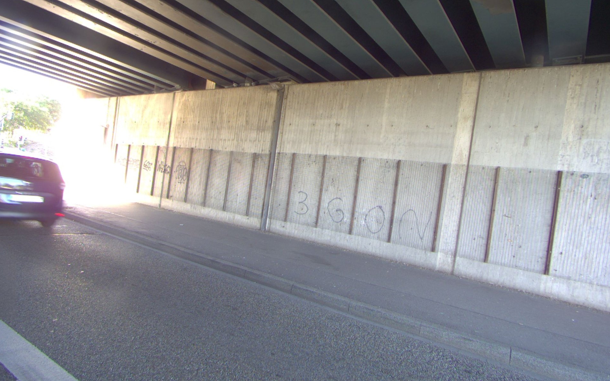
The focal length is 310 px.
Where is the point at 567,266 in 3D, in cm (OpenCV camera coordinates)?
(509, 141, 606)

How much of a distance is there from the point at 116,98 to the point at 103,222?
9.14 metres

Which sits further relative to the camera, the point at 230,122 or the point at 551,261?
the point at 230,122

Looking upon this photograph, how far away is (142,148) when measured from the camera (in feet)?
44.6

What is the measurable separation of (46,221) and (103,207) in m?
4.84

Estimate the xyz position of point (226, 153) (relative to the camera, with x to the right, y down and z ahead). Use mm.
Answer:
(-2729, -1259, 11045)

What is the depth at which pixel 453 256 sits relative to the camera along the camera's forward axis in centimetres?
712

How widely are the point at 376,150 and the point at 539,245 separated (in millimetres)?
4044

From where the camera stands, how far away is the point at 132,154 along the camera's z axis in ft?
46.1

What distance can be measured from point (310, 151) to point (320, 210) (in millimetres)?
1718

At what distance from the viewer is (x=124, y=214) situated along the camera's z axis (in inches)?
402

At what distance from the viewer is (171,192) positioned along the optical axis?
12452 mm

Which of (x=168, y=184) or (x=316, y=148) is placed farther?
(x=168, y=184)

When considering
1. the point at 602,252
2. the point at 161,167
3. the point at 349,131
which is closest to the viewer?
the point at 602,252

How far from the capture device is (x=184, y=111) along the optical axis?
12.4 m

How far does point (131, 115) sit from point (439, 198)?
527 inches

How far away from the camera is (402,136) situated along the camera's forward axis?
7.92 m

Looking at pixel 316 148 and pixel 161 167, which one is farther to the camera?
pixel 161 167

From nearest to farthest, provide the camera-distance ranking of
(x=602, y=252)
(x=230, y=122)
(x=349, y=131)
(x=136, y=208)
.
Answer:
1. (x=602, y=252)
2. (x=349, y=131)
3. (x=230, y=122)
4. (x=136, y=208)

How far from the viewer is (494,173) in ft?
22.4

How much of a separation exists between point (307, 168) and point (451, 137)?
12.7 ft

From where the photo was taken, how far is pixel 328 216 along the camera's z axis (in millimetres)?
8803

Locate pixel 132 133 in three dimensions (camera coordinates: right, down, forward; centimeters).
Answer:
(-768, -245, 1414)
